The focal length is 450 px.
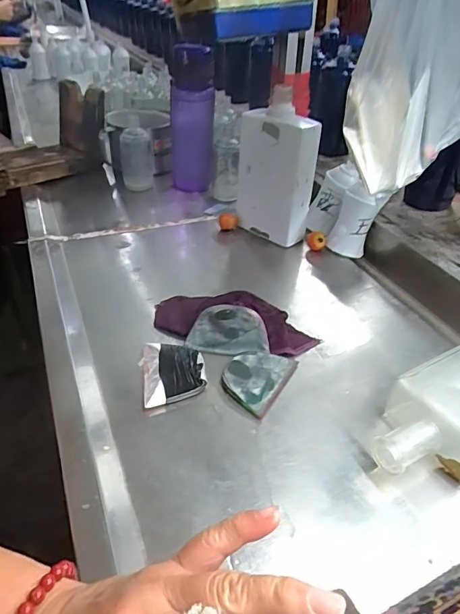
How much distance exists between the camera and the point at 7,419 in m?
1.108

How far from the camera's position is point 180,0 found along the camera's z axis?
1.845 feet

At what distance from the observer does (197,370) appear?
1.463 feet

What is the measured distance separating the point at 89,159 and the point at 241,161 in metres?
0.350

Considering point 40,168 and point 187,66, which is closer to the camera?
point 187,66

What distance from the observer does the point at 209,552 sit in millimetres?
218

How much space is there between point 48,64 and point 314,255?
1431mm

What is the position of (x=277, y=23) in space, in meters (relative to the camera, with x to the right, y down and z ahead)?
(0.061, -0.366, 0.583)

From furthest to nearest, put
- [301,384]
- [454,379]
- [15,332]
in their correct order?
[15,332] → [301,384] → [454,379]

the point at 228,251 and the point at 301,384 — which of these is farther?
the point at 228,251

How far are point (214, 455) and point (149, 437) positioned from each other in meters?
0.059

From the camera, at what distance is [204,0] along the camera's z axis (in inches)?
21.35

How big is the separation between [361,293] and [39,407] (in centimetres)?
85.7

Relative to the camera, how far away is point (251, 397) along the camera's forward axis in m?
0.423

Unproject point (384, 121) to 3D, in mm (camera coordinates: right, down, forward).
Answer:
(152, -184, 447)

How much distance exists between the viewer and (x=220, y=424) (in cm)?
40.1

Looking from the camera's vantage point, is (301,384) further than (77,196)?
No

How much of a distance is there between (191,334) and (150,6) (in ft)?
5.958

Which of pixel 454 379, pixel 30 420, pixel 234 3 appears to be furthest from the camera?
pixel 30 420

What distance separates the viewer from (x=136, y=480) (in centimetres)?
35.8

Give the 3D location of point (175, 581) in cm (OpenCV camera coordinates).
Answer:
(-2.5, 12.5, 20.6)

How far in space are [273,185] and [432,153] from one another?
8.13 inches

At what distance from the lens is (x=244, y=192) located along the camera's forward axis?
692mm
